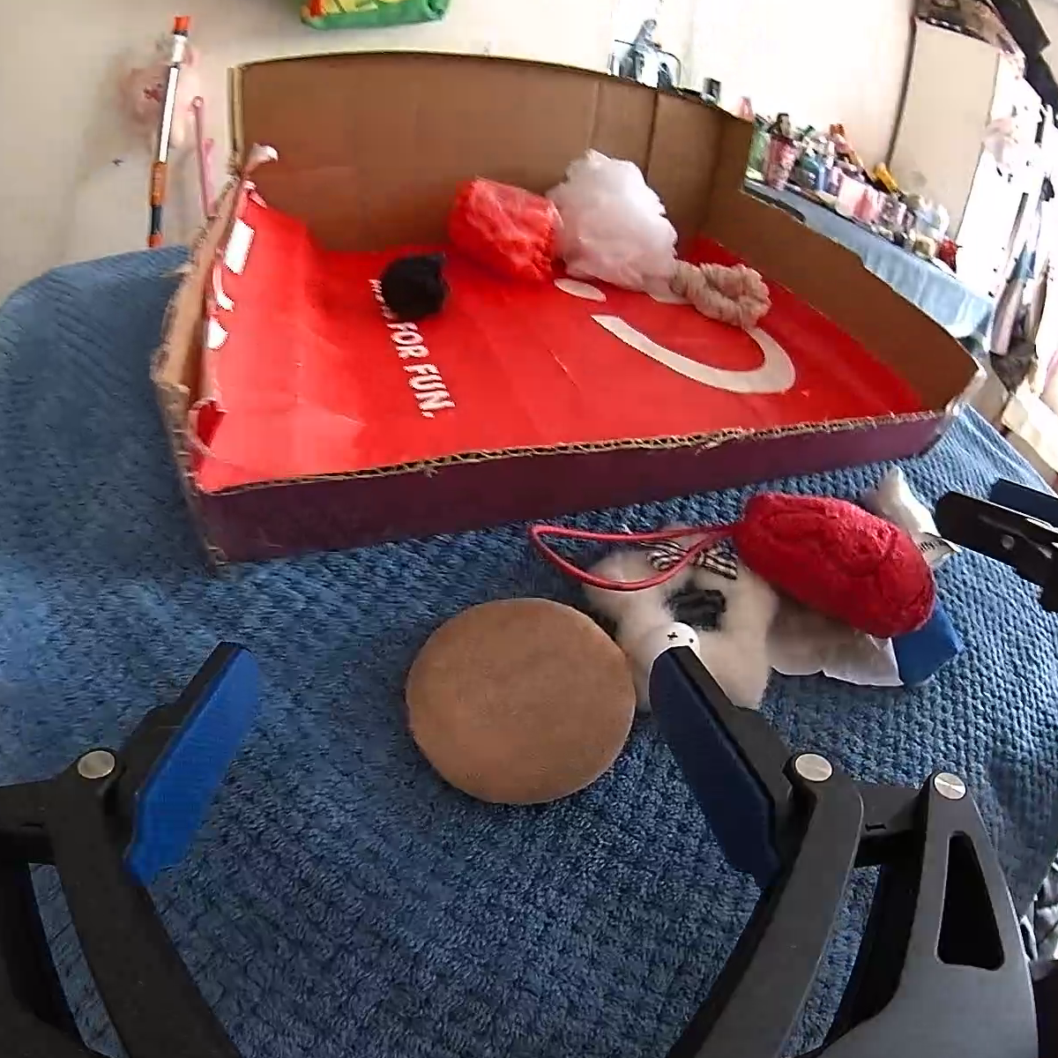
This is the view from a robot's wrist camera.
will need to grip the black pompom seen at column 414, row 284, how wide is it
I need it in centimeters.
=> ~3.3 centimeters.
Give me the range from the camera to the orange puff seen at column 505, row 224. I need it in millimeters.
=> ~273 millimeters.
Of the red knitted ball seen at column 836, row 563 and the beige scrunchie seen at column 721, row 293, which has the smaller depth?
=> The red knitted ball.
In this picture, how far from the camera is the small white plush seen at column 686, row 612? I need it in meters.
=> ~0.140 meters.
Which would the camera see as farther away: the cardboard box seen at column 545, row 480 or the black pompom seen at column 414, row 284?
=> The black pompom.
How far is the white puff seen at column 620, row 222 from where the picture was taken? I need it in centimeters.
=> ~28.8 centimeters.
